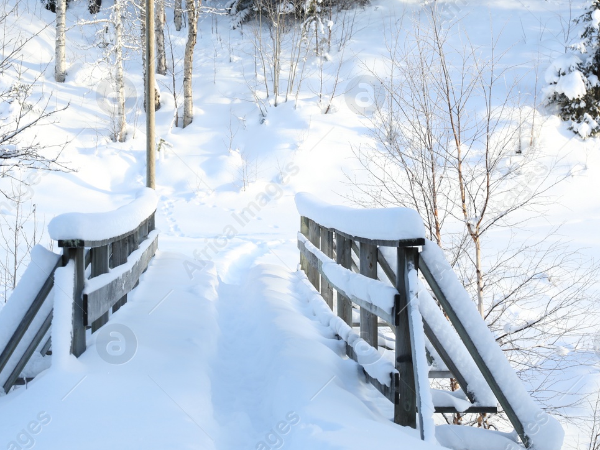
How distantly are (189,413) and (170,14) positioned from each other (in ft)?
80.2

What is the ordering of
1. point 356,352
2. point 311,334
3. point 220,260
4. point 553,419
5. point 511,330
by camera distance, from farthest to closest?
point 220,260 → point 511,330 → point 311,334 → point 356,352 → point 553,419

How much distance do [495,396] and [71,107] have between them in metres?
18.3

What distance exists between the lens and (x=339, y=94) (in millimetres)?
20176

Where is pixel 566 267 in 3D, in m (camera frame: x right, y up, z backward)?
(5.28, -0.85, -12.59)

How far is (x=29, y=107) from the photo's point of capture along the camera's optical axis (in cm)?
643

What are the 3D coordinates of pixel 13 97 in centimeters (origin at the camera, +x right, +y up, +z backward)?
(-321, 143, -644)

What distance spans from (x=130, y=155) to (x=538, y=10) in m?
16.6

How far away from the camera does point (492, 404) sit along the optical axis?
4.26m

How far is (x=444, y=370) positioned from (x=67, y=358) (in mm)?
2915

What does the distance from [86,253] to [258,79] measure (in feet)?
57.6

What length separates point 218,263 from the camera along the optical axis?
11.4 m

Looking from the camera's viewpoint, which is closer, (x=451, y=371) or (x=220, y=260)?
(x=451, y=371)

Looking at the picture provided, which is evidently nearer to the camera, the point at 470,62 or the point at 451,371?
the point at 451,371

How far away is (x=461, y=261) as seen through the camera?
10375mm

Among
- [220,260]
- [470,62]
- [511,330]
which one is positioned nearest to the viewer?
[511,330]

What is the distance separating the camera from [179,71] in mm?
22269

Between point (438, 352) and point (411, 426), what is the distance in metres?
0.54

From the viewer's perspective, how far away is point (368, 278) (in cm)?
485

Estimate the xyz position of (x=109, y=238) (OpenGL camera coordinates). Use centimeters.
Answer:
(-156, -11, -476)

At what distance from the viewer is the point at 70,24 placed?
23.6 meters

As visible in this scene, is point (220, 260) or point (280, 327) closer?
point (280, 327)

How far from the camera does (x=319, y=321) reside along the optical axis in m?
6.57
